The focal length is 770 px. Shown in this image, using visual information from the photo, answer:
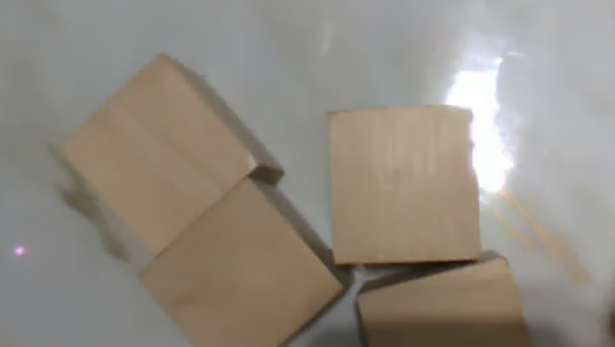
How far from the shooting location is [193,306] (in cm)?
25.3

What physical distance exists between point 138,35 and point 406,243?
0.143 metres

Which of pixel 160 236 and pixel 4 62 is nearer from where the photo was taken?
pixel 160 236

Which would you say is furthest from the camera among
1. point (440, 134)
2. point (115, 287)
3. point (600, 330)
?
point (115, 287)

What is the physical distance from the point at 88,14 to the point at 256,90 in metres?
0.074

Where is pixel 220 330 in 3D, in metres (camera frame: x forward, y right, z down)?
(0.251, -0.028, 0.051)

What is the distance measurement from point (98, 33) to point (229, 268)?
0.122 metres

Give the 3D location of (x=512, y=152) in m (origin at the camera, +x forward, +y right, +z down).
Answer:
(0.291, 0.078, -0.008)

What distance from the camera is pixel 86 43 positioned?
319 mm

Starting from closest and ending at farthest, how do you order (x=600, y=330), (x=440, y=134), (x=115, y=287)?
(x=440, y=134) < (x=600, y=330) < (x=115, y=287)

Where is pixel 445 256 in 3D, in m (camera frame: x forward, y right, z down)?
(0.243, 0.044, 0.026)

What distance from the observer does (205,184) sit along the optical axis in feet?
0.842

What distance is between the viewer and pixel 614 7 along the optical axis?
290mm

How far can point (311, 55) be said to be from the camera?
30.5 cm

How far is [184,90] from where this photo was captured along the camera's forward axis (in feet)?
0.853

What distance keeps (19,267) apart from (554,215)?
0.209 m

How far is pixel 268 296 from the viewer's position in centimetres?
25.0

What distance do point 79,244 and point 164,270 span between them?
70 mm

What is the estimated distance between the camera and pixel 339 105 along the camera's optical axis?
0.992 feet

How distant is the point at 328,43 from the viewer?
30.5 cm

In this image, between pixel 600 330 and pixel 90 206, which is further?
pixel 90 206

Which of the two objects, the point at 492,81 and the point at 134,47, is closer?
the point at 492,81

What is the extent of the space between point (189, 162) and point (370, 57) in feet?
0.286
